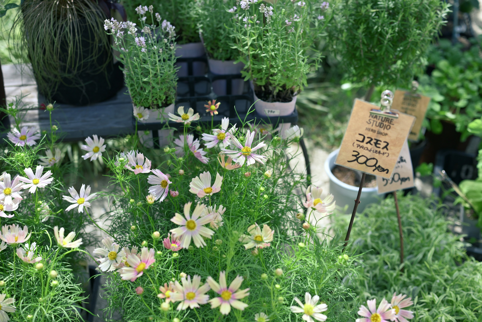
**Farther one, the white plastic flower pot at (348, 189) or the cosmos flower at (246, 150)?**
The white plastic flower pot.

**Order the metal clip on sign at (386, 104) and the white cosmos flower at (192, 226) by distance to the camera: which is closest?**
The white cosmos flower.

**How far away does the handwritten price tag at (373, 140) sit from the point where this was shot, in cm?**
86.2 cm.

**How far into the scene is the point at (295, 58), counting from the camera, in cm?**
83.2 cm.

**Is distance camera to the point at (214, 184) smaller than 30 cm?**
No.

